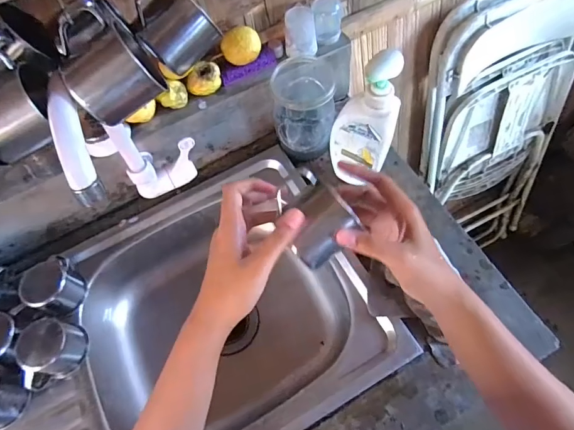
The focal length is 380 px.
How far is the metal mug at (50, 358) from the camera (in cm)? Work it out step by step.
Opposite edges: (16, 361), (86, 334)
True span ≈ 10.5 cm
Span in the image = √((86 − 16)² + (361 − 334)²) = 75 px
Distance = focal length × true span ÷ span in the image = 380 × 10.5 ÷ 75 = 53.2 cm
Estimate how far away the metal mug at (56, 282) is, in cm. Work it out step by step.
Opposite edges: (17, 288), (86, 288)
True span ≈ 10.4 cm
Span in the image = 86 − 17 = 69 px
Distance = focal length × true span ÷ span in the image = 380 × 10.4 ÷ 69 = 57.3 cm
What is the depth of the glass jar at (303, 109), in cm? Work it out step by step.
Opposite edges: (300, 57), (309, 160)
True span ≈ 17.3 cm
Span in the image = √((309 − 300)² + (160 − 57)²) = 103 px
Distance = focal length × true span ÷ span in the image = 380 × 17.3 ÷ 103 = 63.8 cm
